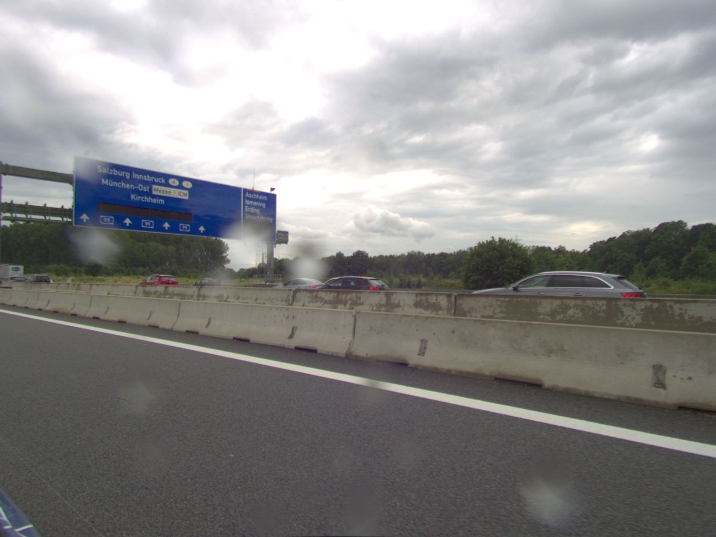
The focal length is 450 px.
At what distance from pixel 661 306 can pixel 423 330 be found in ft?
16.9

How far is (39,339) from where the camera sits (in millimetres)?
10075

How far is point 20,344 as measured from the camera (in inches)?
372

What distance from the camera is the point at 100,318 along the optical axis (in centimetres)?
1429

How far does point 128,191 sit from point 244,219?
1270 cm

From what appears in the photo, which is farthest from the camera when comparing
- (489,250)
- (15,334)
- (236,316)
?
(489,250)

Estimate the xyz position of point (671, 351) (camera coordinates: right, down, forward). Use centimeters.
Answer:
(342, 88, 501)

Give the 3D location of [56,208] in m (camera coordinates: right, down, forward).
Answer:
(-24.41, -4.74, 35.26)

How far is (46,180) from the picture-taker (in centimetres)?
3560

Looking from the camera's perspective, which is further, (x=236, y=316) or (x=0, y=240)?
(x=0, y=240)

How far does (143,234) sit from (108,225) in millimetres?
3139

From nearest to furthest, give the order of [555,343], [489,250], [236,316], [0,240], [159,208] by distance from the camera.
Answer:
1. [555,343]
2. [236,316]
3. [0,240]
4. [159,208]
5. [489,250]

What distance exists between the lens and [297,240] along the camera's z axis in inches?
2124

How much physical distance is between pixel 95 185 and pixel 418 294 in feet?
116

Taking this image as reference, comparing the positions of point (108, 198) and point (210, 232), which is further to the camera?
point (210, 232)

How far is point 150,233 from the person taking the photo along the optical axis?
133 ft

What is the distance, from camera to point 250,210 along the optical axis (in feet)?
162

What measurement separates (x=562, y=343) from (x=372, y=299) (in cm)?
763

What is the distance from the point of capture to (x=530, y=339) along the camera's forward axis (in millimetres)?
5900

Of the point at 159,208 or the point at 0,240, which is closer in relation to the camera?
the point at 0,240

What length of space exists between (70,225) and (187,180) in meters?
12.6

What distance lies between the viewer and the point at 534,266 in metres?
55.2

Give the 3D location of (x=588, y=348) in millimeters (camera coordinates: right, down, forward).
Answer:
(2758, 932, 5470)
